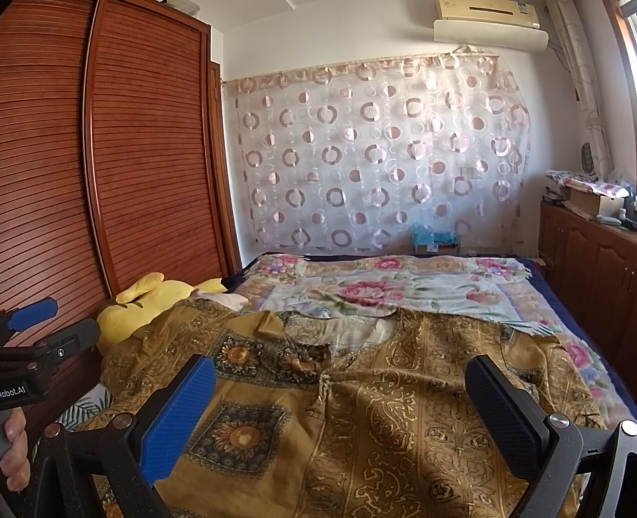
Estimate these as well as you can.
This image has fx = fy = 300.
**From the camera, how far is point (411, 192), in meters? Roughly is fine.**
1.99 m

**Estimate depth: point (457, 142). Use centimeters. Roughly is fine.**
178 cm

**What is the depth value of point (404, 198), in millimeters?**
2012 mm

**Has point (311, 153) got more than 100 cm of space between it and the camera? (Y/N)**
Y

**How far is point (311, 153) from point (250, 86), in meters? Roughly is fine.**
0.80 m

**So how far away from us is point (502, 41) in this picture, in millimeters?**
1351 mm

